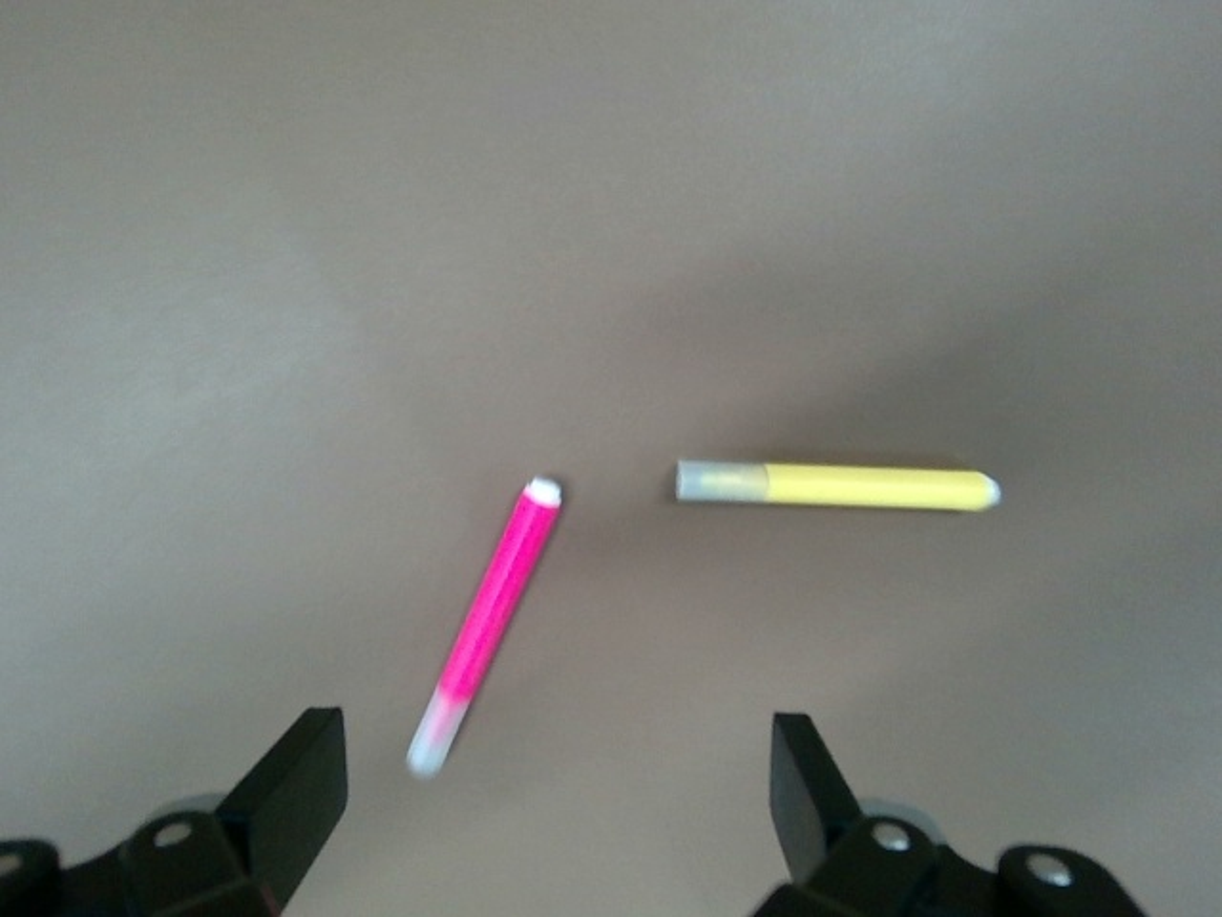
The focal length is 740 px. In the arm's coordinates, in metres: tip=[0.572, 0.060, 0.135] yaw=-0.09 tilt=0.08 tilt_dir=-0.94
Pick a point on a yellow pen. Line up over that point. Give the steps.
Yellow pen: at (701, 482)
Where the gripper would land: (567, 545)
Offset right in the picture ≈ 0.055 m
Offset up in the picture ≈ 0.028 m
Picture right, in the arm's axes = (cos(yaw), sin(yaw)) = (cos(-0.09), sin(-0.09)) = (0.996, -0.090)
Picture up, in the arm's axes = (-sin(yaw), cos(yaw)) = (0.090, 0.996)
Move = offset right × picture right + offset up × picture up = 0.055 × (0.996, -0.090) + 0.028 × (0.090, 0.996) = (0.057, 0.023) m
New position = tip + move = (0.572, 0.060) + (0.057, 0.023) = (0.629, 0.083) m
Distance to move = √(0.057² + 0.023²) = 0.061 m
Lined up before the move (within 0.02 m)? 0.061 ≥ 0.02, so no
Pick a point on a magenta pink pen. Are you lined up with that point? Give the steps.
Magenta pink pen: at (537, 511)
Where the gripper would land: (567, 545)
Offset right in the picture ≈ -0.011 m
Offset up in the picture ≈ 0.018 m
Picture right, in the arm's axes = (cos(yaw), sin(yaw)) = (cos(-0.09), sin(-0.09)) = (0.996, -0.090)
Picture up, in the arm's axes = (-sin(yaw), cos(yaw)) = (0.090, 0.996)
Move = offset right × picture right + offset up × picture up = -0.011 × (0.996, -0.090) + 0.018 × (0.090, 0.996) = (-0.009, 0.019) m
New position = tip + move = (0.572, 0.060) + (-0.009, 0.019) = (0.563, 0.079) m
Distance to move = √((-0.009)² + 0.019²) = 0.021 m
Lined up (within 0.02 m)? 0.021 ≥ 0.02, so no
